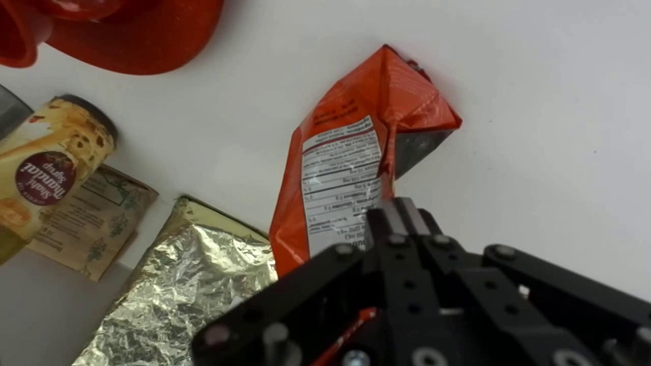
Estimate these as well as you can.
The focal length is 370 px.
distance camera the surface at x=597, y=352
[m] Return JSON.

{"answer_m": 0.099}

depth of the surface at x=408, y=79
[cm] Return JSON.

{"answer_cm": 18.7}

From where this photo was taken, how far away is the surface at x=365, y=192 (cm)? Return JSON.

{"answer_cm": 18.2}

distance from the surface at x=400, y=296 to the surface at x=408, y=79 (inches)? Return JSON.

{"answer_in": 4.9}

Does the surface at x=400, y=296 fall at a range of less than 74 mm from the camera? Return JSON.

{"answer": false}

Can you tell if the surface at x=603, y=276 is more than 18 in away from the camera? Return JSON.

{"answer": false}

